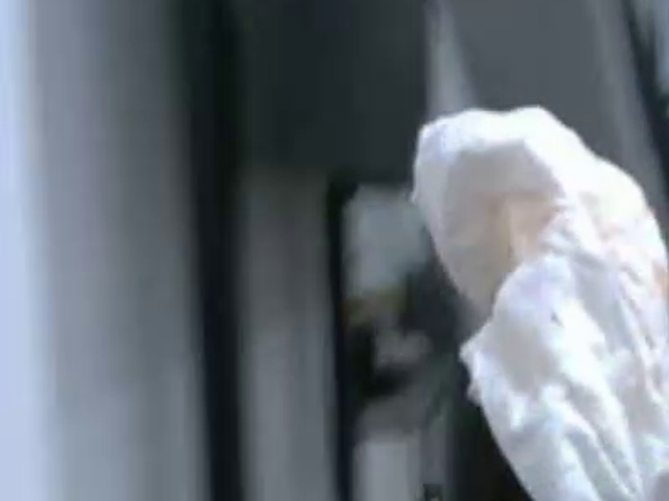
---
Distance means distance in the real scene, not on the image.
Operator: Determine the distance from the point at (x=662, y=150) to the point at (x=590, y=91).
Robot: The distance is about 0.6 feet.
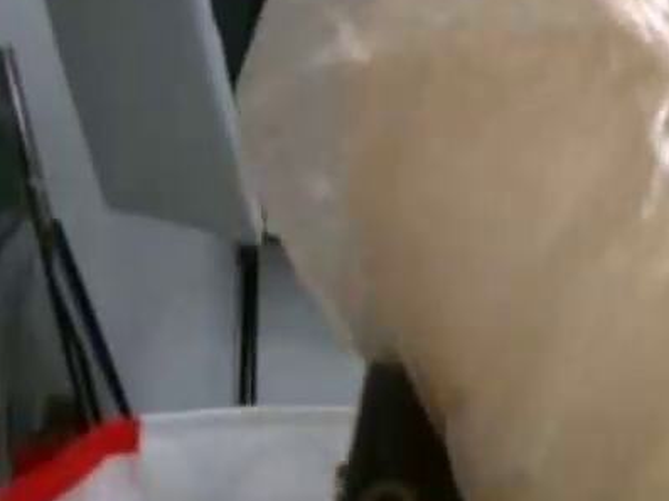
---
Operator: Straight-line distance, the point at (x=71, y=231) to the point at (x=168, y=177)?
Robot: They're about 4.1 feet apart.
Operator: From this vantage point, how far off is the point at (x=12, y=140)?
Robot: The point at (x=12, y=140) sits about 8.0 feet away.
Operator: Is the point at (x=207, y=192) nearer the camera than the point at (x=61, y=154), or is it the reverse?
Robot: Going with the point at (x=207, y=192).
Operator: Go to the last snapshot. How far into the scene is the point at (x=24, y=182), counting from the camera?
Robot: About 8.1 feet from the camera.
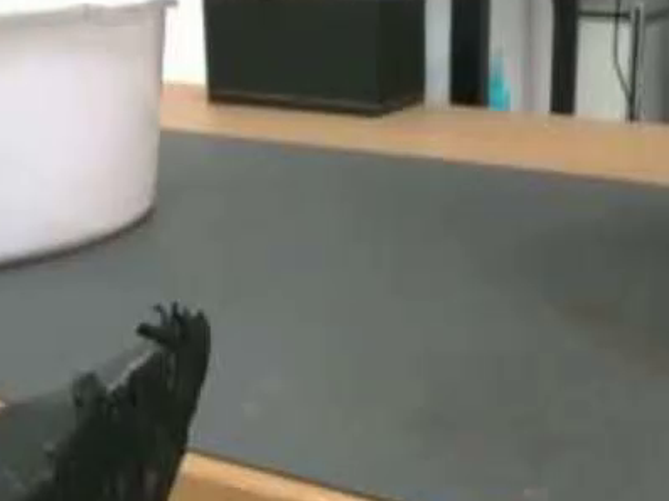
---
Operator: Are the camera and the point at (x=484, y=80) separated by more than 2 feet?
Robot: yes
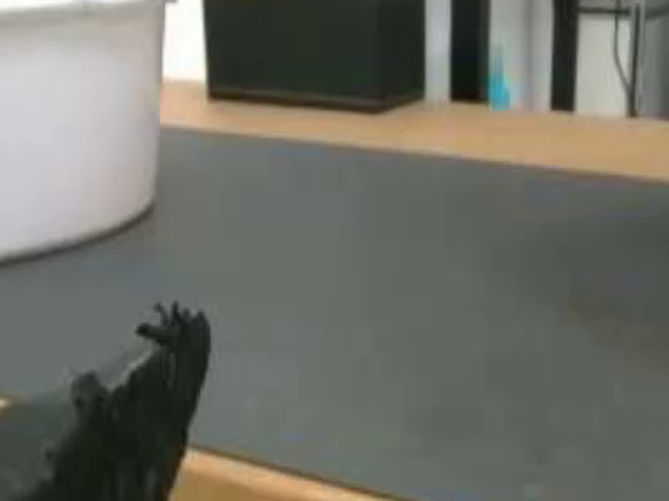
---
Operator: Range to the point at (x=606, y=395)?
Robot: Close to 0.9 feet.
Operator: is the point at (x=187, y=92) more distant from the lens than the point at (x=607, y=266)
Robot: yes
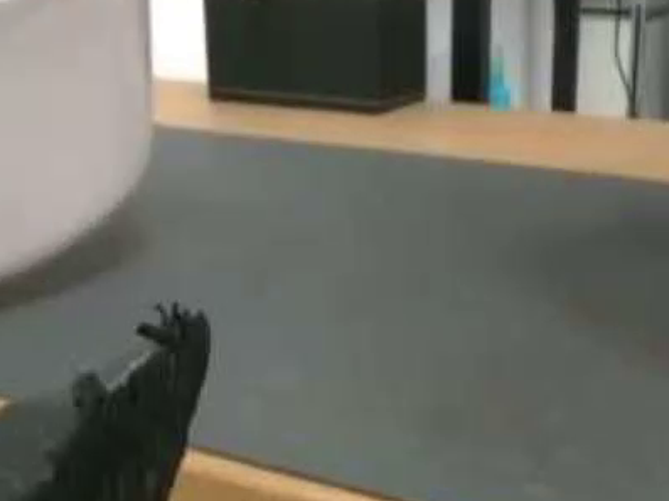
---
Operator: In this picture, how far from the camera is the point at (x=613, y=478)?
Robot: That's 0.8 feet.
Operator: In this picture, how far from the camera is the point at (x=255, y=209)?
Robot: About 1.7 feet from the camera.
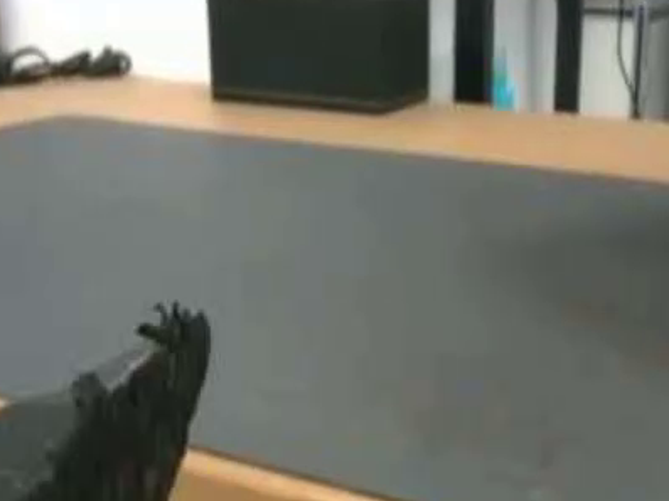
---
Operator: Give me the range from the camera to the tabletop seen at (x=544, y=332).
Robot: Looks like 1.1 feet.
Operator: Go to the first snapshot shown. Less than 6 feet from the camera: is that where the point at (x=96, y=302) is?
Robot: yes
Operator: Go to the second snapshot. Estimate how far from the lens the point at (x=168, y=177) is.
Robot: Around 5.7 feet.
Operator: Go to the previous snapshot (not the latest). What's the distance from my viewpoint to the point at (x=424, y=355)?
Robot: Its depth is about 1.0 feet.
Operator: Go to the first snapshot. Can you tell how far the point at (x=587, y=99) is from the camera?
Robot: I'd say 4.6 feet.
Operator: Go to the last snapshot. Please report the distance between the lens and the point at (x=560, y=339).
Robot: Close to 1.1 feet.
